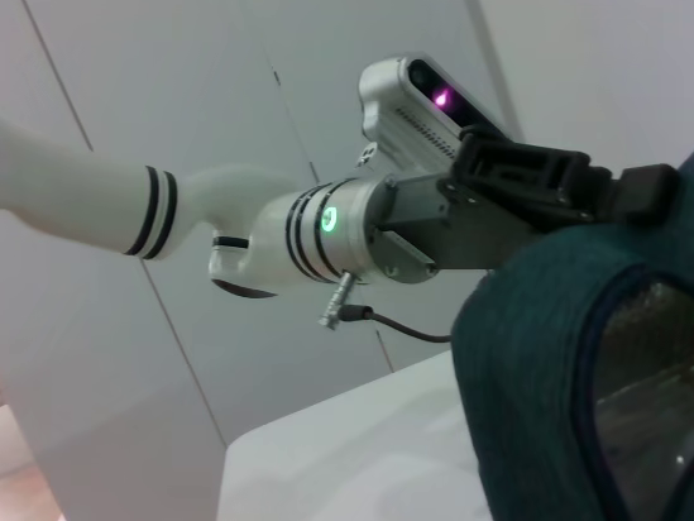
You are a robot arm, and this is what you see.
Operator: What depth would a depth sensor at the camera report for the surface at x=180, y=48 (m)? Return JSON.
Robot: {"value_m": 1.24}
Operator: I'd like the distance from the camera to the surface at x=53, y=185. Measure in m. Return JSON.
Robot: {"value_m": 0.46}
Operator: Depth estimate for the surface at x=47, y=104, please. Measure in m. Return JSON.
Robot: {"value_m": 1.24}
Operator: Checking: how far is the surface at x=47, y=104 from the surface at x=168, y=295 (m)? Return JSON.
Robot: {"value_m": 0.36}
Operator: Can you tell how far the surface at x=168, y=295 is from the camera (m)? Return JSON.
Robot: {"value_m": 1.31}
Operator: Estimate depth: the surface at x=162, y=343. Measure in m. Return JSON.
Robot: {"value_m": 1.32}
Operator: What is the Euclidean distance between the surface at x=180, y=48 and the surface at x=162, y=343 (m)? Return JSON.
Robot: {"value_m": 0.49}
